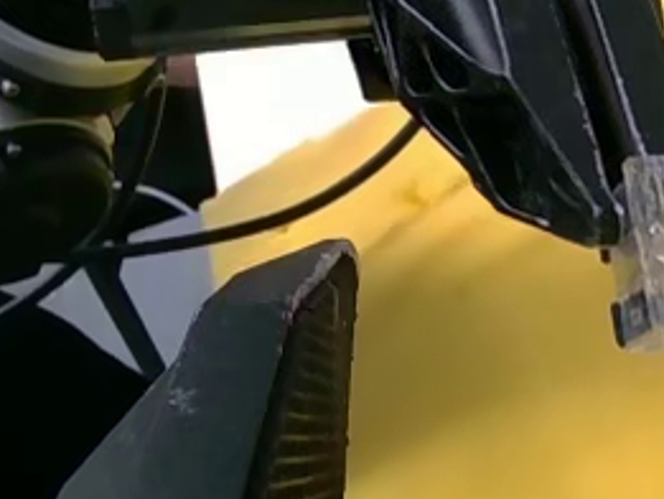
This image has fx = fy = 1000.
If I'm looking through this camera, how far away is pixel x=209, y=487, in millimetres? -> Somewhere near 64 millimetres.
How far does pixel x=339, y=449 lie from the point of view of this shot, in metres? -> Maybe 0.084 metres.
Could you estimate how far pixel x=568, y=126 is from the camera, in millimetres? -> Maybe 104 millimetres.
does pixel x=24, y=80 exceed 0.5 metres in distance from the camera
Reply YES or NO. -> NO
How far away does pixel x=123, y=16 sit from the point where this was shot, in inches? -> Looks like 6.2 inches.
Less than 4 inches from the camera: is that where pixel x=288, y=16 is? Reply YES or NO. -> NO
